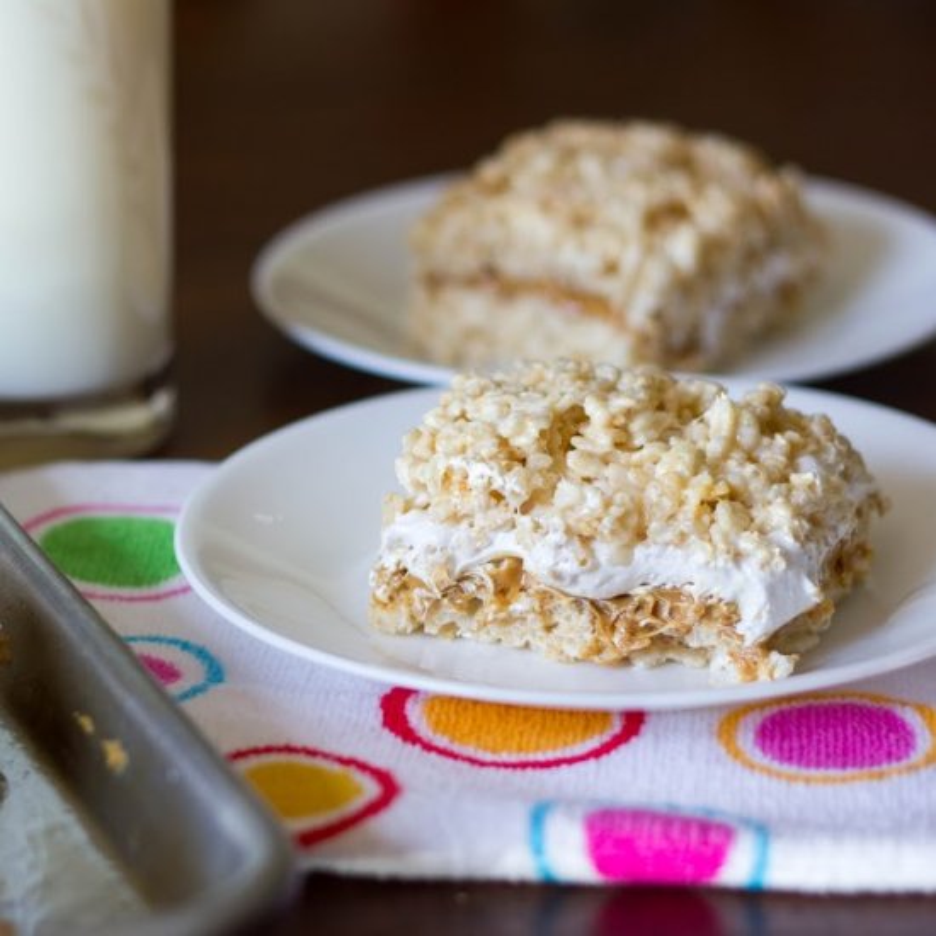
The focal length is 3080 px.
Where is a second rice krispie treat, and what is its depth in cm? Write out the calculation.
Pixel: (625, 519)
Opposite edges: (385, 509), (865, 530)
Apparent span = sqrt((865 - 385)^2 + (530 - 509)^2) = 480 px
Actual span ≈ 7.8 cm
Distance = focal length * actual span / apparent span = 3080 * 7.8 / 480 = 50.0 cm
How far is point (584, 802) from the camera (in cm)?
46.5
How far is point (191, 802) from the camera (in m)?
0.429
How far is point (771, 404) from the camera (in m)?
0.521
